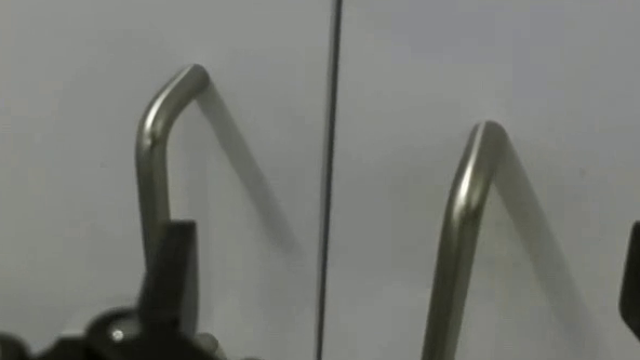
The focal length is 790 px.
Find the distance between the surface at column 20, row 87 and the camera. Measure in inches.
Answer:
~9.9 inches.
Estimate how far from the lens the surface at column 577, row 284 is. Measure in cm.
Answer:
~22.5 centimeters.
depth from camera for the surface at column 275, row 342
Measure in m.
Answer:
~0.279 meters.
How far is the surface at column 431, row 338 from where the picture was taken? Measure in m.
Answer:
~0.210 meters.
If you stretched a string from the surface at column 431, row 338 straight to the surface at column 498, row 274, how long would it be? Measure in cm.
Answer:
~3.2 centimeters.
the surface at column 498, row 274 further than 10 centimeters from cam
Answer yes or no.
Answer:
Yes.
